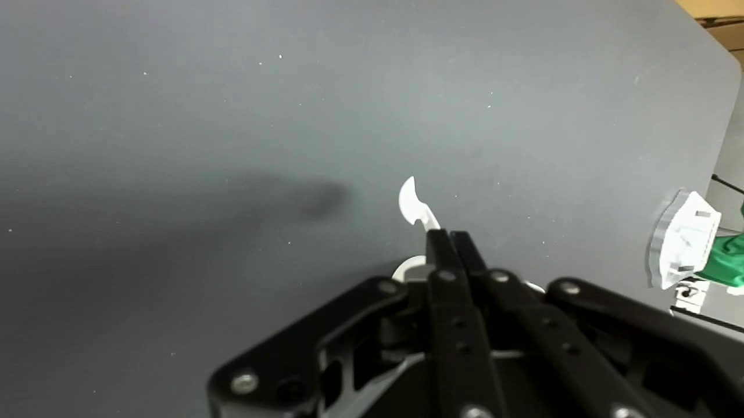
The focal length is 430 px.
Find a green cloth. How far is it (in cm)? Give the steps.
Location: (724, 267)
Endpoints: (719, 237), (719, 283)
Size in pixels = 283 - 237 = 46 px
True size ≈ 15.5 cm
Distance = focal length * true size / size in pixels = 430 * 15.5 / 46 = 144.9 cm
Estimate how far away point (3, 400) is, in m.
0.246
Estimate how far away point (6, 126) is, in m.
0.221
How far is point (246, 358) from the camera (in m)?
0.092
